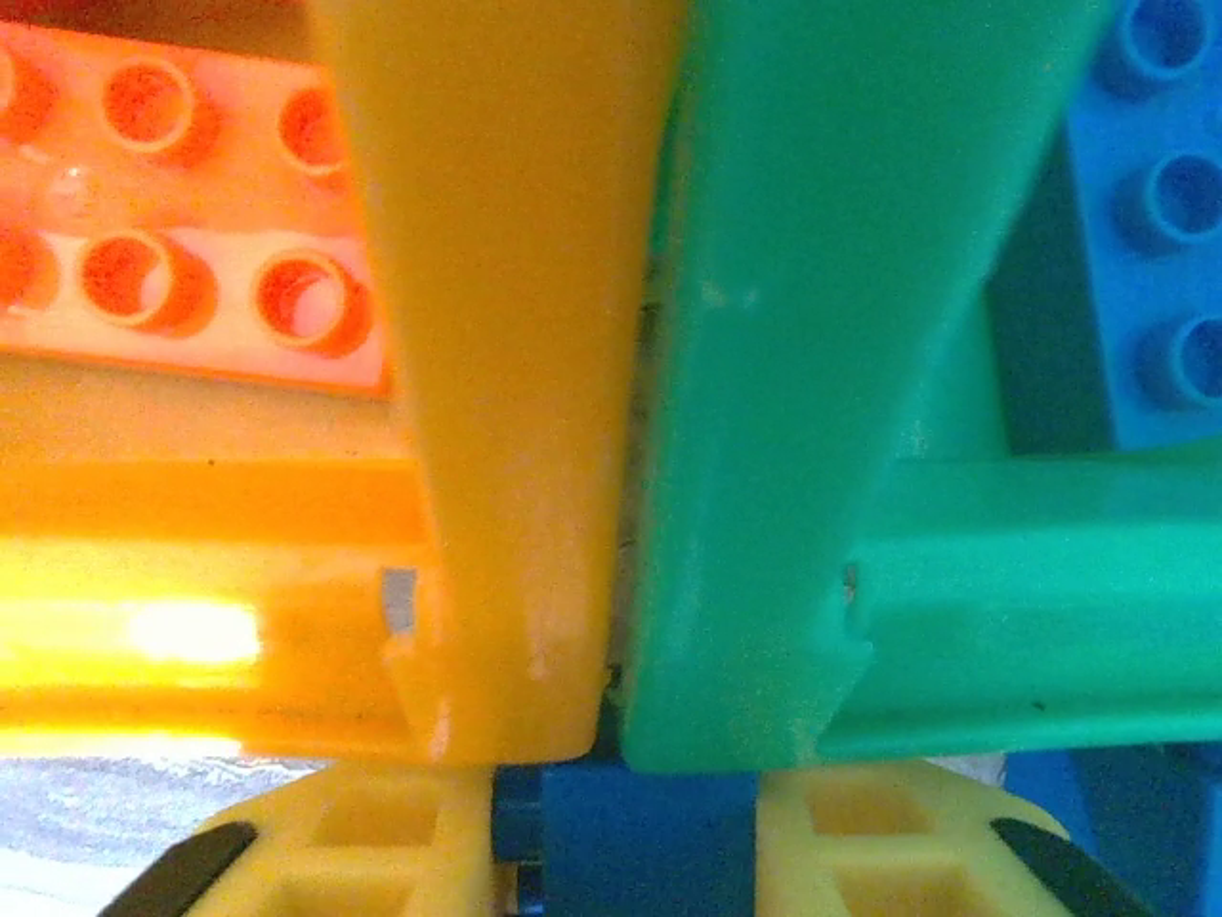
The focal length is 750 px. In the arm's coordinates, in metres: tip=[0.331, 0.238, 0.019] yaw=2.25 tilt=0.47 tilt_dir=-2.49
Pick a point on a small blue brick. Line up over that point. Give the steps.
Small blue brick: pixel (621, 841)
Where the gripper would land: (622, 741)
Offset right in the picture ≈ 0.000 m
Offset up in the picture ≈ 0.001 m
Picture right, in the arm's axes = (cos(yaw), sin(yaw)) = (cos(2.25), sin(2.25)) = (-0.628, 0.778)
Picture up, in the arm's axes = (-sin(yaw), cos(yaw)) = (-0.778, -0.628)
Move = offset right × picture right + offset up × picture up = 0.000 × (-0.628, 0.778) + 0.001 × (-0.778, -0.628) = (-0.001, -0.001) m
Goal = tip + move = (0.331, 0.238) + (-0.001, -0.001) = (0.330, 0.237) m
Length of the move = √((-0.001)² + (-0.001)²) = 0.001 m
Lined up already (within 0.02 m)? 0.001 < 0.02, so yes
